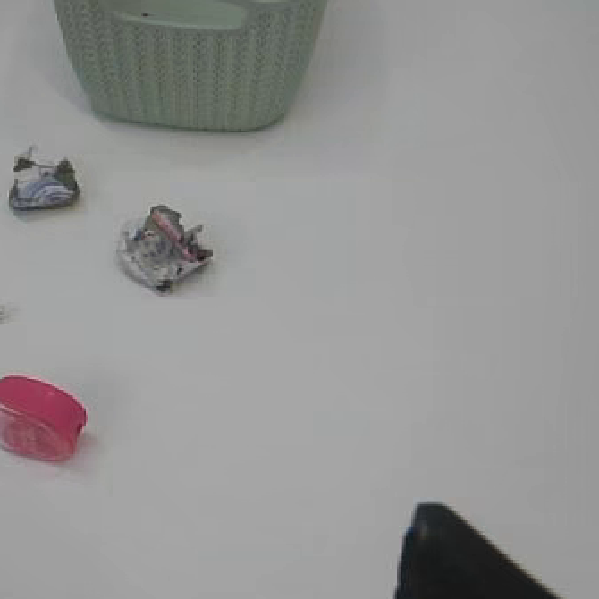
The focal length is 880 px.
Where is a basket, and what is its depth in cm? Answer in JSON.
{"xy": [194, 38], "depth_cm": 47.8}
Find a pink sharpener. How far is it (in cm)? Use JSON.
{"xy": [40, 415], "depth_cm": 35.5}
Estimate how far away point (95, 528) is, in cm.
36.2
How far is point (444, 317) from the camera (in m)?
0.432
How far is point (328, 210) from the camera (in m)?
0.478
